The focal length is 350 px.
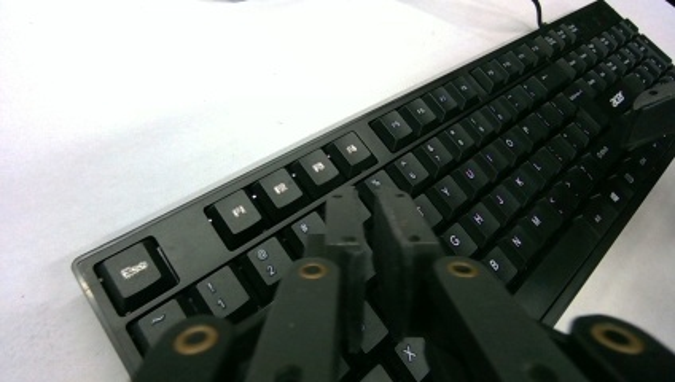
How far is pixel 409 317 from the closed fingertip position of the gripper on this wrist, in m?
0.042

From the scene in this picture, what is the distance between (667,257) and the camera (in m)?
0.211

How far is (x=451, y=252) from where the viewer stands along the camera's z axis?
0.146 m

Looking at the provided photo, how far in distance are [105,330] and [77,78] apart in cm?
11.8

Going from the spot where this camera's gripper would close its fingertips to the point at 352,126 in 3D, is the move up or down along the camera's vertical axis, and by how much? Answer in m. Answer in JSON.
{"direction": "up", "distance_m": 0.038}

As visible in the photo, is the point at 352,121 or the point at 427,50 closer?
the point at 352,121

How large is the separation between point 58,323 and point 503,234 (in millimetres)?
180

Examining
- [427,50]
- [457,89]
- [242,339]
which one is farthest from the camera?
[427,50]

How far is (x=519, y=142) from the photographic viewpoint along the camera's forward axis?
18.9 cm

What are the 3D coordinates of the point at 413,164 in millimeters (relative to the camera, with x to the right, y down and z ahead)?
(35, -12, 159)

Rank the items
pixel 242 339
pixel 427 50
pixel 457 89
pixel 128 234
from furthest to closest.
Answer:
pixel 427 50
pixel 457 89
pixel 128 234
pixel 242 339

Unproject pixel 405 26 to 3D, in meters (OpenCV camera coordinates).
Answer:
(0.048, -0.117, 0.243)

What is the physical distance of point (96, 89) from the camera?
0.516 feet

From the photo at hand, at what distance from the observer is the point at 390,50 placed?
0.746 feet

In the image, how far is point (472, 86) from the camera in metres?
0.201

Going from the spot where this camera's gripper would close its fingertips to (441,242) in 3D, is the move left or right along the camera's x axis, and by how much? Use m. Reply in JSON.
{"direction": "right", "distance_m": 0.035}

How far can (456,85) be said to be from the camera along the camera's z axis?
7.60 inches

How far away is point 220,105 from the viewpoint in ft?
0.564

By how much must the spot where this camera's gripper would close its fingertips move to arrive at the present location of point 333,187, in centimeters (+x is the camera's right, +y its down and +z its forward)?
(-1.1, -0.9, 3.2)

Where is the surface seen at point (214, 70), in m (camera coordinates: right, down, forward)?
(-0.065, -0.063, 0.180)

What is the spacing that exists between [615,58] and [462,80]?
0.527ft

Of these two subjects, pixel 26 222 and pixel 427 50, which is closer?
pixel 26 222

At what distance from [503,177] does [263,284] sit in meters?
0.133

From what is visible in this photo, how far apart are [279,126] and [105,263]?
0.098 m

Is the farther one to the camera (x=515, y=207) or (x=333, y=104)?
(x=333, y=104)

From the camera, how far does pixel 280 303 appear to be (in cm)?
6.1

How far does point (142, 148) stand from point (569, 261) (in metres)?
0.204
